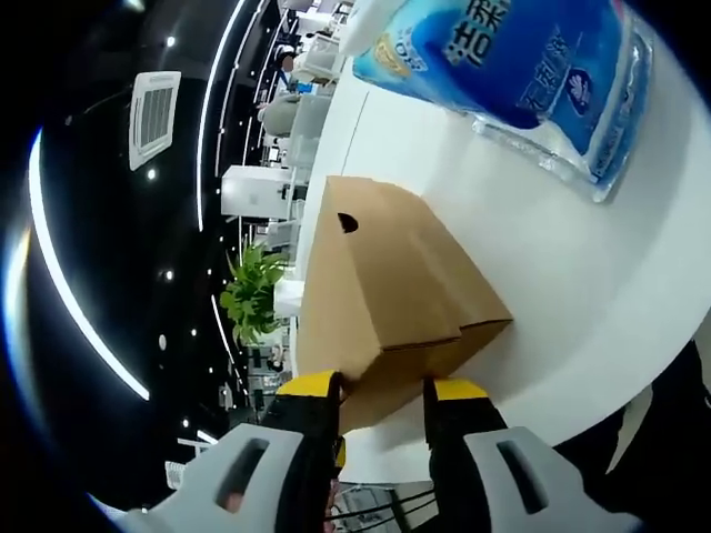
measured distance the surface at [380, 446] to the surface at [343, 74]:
1089 millimeters
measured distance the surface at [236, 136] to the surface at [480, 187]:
6659 millimeters
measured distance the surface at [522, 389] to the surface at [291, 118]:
2761 millimeters
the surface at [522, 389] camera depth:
109 millimeters
